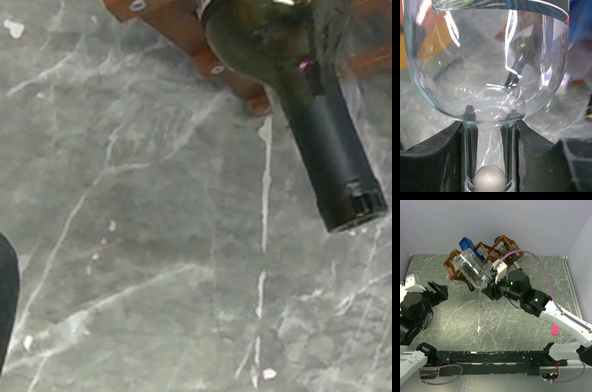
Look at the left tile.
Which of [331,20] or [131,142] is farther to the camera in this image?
[131,142]

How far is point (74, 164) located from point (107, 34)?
9.6 cm

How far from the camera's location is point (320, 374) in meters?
0.48

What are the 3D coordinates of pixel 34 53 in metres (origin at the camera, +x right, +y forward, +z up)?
(-0.097, 0.479, 0.088)

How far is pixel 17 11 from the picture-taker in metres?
0.48

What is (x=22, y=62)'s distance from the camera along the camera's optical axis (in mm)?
473

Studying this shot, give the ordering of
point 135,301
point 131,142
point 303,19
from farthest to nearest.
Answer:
point 131,142 → point 135,301 → point 303,19

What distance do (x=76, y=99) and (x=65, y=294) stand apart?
0.397ft

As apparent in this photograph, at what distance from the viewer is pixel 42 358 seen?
0.42 metres

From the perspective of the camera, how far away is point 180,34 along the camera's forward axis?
383mm

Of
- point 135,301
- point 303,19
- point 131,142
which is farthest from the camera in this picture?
point 131,142

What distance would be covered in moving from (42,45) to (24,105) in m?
0.04

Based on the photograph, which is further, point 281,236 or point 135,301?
point 281,236

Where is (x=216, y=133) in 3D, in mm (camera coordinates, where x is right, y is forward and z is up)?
(15, 516, 42)

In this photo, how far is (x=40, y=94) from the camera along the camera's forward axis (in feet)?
1.54

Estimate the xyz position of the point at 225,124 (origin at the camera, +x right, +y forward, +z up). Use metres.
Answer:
(0.021, 0.521, 0.048)

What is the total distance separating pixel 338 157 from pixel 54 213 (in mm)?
180

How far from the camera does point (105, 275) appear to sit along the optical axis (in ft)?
1.47

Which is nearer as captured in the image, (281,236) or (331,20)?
(331,20)

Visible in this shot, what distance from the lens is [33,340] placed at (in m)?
0.42

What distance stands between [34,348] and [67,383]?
25 millimetres

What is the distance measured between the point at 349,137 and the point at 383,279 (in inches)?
8.34

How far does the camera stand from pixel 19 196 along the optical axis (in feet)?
1.46
